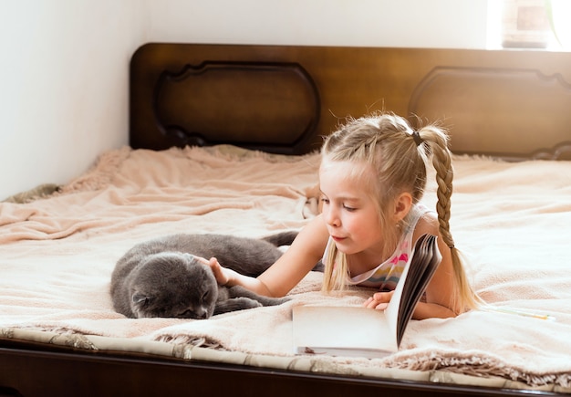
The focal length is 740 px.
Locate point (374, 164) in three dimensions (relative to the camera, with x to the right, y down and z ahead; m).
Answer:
(0.17, -0.07, 1.43)

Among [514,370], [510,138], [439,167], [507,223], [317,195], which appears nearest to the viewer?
[514,370]

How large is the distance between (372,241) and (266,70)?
6.27 feet

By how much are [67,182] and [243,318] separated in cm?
164

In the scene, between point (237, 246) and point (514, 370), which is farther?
point (237, 246)

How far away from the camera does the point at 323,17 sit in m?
3.27

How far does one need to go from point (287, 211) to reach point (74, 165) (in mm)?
941

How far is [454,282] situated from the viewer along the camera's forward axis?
1.45 m

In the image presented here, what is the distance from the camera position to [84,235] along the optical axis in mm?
2176

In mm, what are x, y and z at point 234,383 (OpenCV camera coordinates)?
(-80, 292, 1163)

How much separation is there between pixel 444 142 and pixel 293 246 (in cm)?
45

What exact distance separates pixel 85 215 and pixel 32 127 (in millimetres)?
429

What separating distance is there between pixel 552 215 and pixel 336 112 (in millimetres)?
1218

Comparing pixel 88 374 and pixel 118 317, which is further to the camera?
pixel 118 317

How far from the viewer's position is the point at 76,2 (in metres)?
2.80

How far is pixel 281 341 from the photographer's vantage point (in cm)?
125

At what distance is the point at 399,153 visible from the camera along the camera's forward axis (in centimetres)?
144

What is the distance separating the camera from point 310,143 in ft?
10.6

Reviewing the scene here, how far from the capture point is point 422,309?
143 centimetres

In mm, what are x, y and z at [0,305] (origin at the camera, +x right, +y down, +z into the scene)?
(-583, 218, 1509)

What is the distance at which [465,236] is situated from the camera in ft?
6.86

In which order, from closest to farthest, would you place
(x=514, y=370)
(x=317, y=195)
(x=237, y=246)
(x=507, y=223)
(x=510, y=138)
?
1. (x=514, y=370)
2. (x=237, y=246)
3. (x=507, y=223)
4. (x=317, y=195)
5. (x=510, y=138)

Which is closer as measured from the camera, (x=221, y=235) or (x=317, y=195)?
(x=221, y=235)
